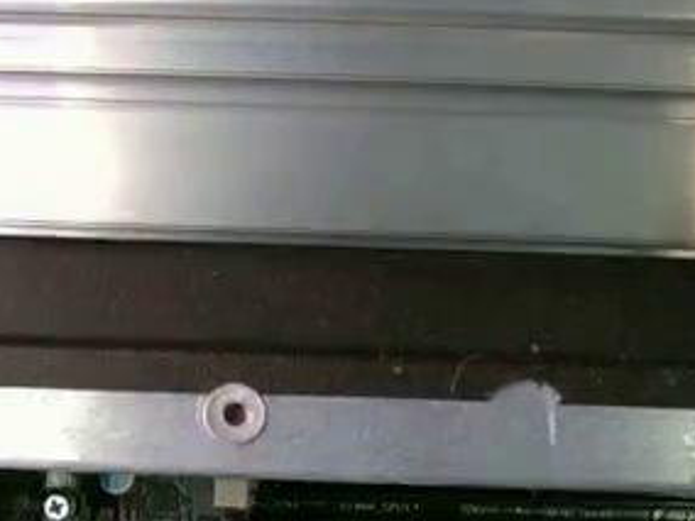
Question: need distance the spot at x=174, y=375 to the spot at x=449, y=439
I need it in cm.
Answer: 2.2

Question: What's the 3D distance the spot at x=219, y=13 to the spot at x=412, y=395 in cm?
Answer: 20.2

Question: From this vantage point, how far off is the spot at x=412, y=395 in cm?
Answer: 7.7

Question: From the viewpoint of this shot, is the spot at x=409, y=13 under 10 centimeters away? Reply YES or NO.
Answer: NO

Question: Give the depth of the spot at x=143, y=81 relative to the camera. I need it in cm.
Answer: 26.2

Question: Between the spot at x=143, y=81 and the spot at x=409, y=13, what's the distance in cm?
Answer: 7.4

